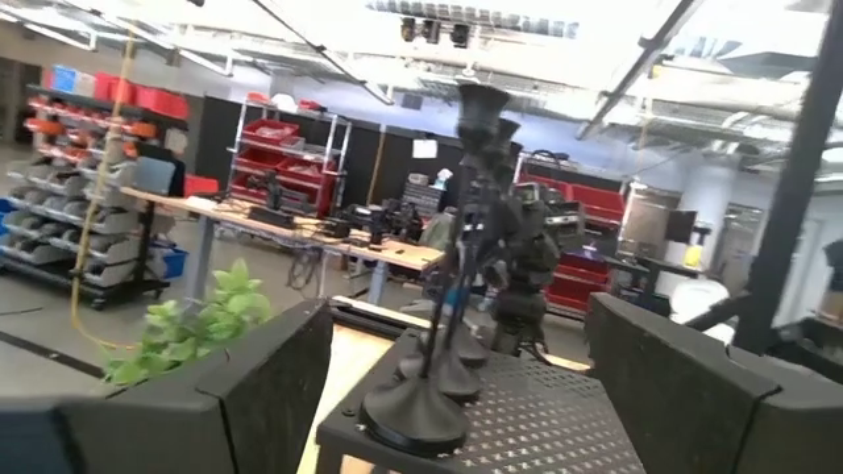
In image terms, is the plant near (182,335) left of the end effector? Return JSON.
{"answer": true}
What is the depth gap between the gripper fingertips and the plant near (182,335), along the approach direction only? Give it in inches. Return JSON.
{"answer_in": 8.0}
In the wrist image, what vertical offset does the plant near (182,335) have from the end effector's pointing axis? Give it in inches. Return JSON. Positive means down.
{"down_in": 5.4}
